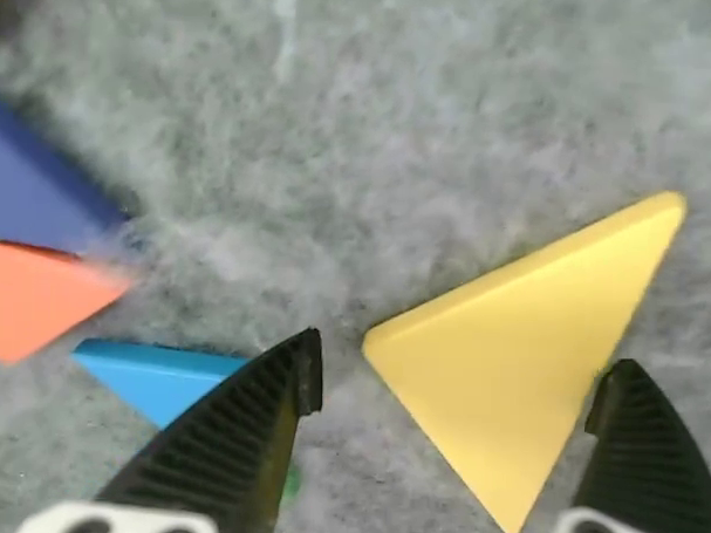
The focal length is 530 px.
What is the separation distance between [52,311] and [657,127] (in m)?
0.135

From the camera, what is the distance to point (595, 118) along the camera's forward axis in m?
0.099

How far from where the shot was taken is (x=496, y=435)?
0.444 ft

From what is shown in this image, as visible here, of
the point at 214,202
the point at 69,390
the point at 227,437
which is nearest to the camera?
the point at 227,437

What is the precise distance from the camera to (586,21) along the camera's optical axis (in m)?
0.090

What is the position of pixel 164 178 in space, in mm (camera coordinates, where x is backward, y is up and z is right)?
(-114, 19, -41)

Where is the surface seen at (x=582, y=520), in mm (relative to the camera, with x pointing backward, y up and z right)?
(-76, -36, 32)

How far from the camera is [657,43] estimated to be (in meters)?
0.091

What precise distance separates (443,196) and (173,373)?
0.081 metres

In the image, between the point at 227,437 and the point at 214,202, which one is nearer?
the point at 227,437

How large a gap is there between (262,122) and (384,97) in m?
0.025

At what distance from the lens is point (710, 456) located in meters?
0.138

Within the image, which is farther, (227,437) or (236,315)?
(236,315)

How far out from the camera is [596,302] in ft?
0.370

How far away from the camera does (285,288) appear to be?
0.126 m

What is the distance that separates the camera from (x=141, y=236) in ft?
0.400

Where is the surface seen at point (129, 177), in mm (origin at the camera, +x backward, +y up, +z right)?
(-115, 19, -49)

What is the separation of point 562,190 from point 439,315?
0.036 meters

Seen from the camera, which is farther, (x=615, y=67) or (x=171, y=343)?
(x=171, y=343)

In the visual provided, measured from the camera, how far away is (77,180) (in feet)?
0.377

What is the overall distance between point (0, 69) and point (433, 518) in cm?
16.1

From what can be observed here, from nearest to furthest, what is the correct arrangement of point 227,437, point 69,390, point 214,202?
point 227,437
point 214,202
point 69,390
